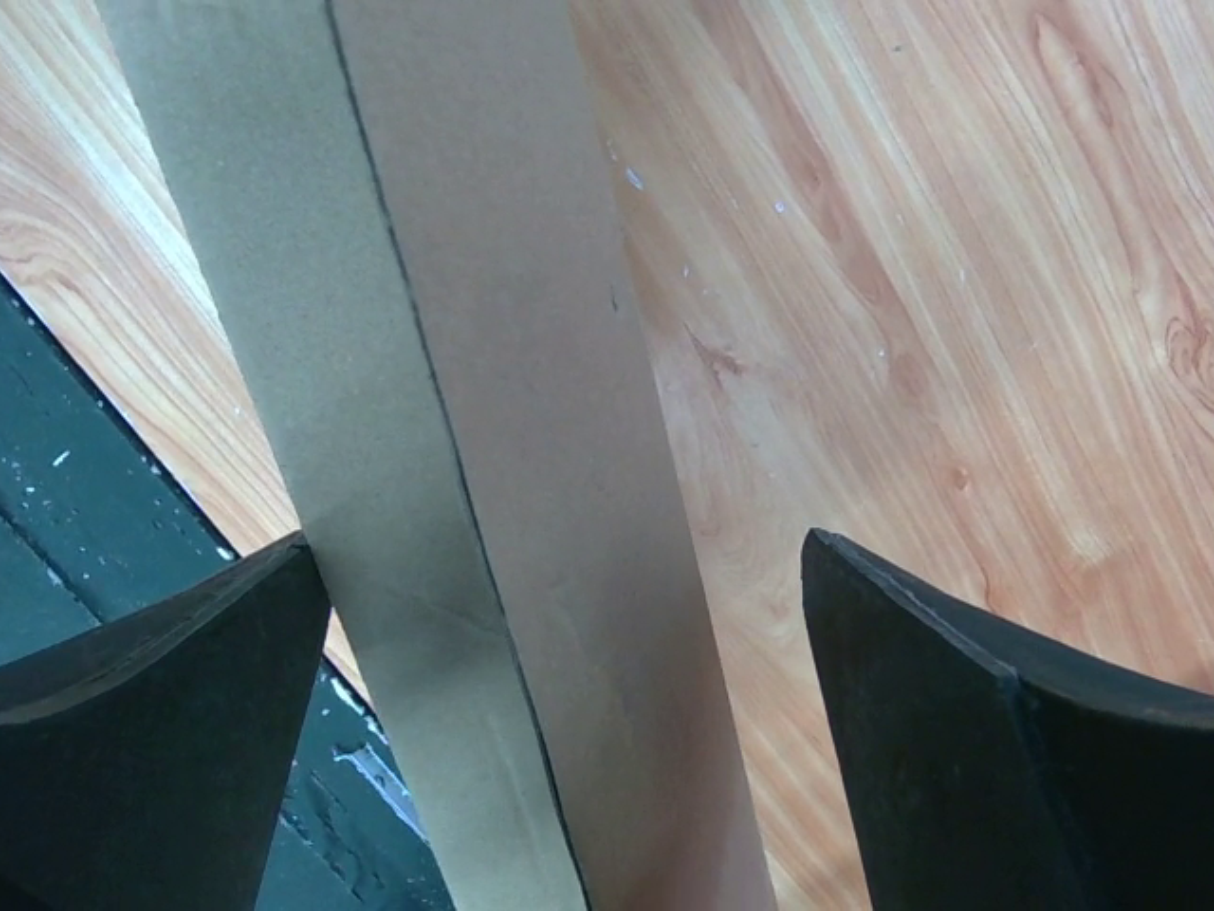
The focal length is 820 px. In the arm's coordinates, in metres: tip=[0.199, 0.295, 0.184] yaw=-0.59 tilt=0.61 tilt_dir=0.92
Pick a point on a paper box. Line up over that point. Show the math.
Paper box: pixel (475, 420)
Spot straight below the gripper: (534, 549)
Gap right in the image ≈ -0.007 m
Gap up in the image ≈ 0.030 m
Image right, in the arm's axes = (cos(yaw), sin(yaw)) = (cos(-0.59), sin(-0.59)) = (0.831, -0.556)
Image up, in the arm's axes = (-sin(yaw), cos(yaw)) = (0.556, 0.831)
Move = gap right * image right + gap up * image up = -0.007 * (0.831, -0.556) + 0.030 * (0.556, 0.831) = (0.011, 0.029) m
Target = tip + move = (0.199, 0.295) + (0.011, 0.029) = (0.210, 0.324) m
Distance to move = sqrt(0.011^2 + 0.029^2) = 0.031 m
Lined up already (within 0.02 m)? 0.031 >= 0.02, so no
